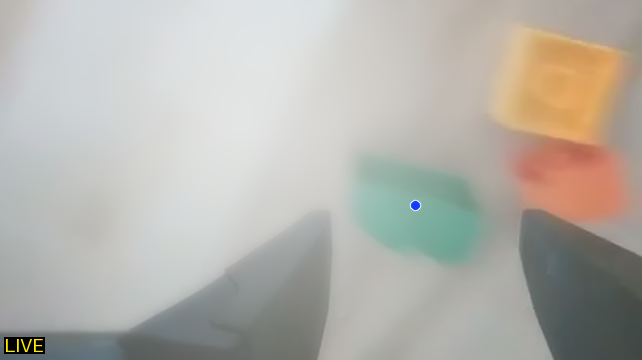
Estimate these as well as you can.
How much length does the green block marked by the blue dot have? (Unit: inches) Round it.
Roughly 2 inches at its longest.
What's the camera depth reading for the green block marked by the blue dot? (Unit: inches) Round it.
Approximately 7 inches.
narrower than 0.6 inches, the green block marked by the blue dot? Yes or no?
no
